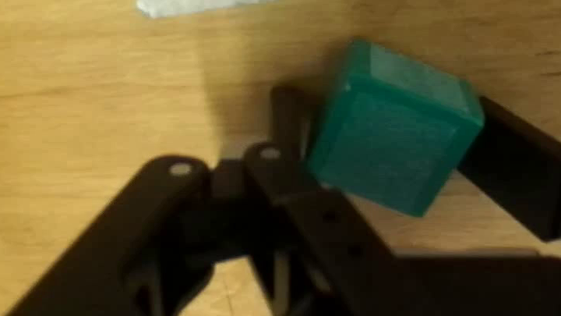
Quick one: is the green block at (x=392, y=135) under 7cm wide? Yep.
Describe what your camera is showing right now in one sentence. A black gripper is over a light wooden surface, close to a green cube-shaped block and a dark object, with a bit of something white at the top edge.
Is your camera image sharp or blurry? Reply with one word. Blurry
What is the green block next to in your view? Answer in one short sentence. The green block is next to the tips of the black gripper.
